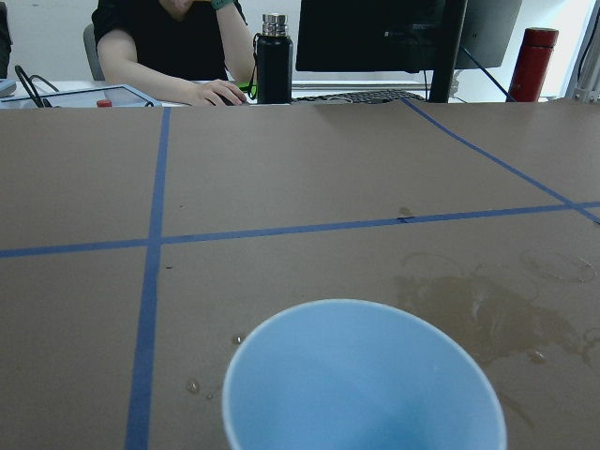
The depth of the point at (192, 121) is 61.1 cm.
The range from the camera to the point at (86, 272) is 30.1 cm.
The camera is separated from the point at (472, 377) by 13.0 cm.
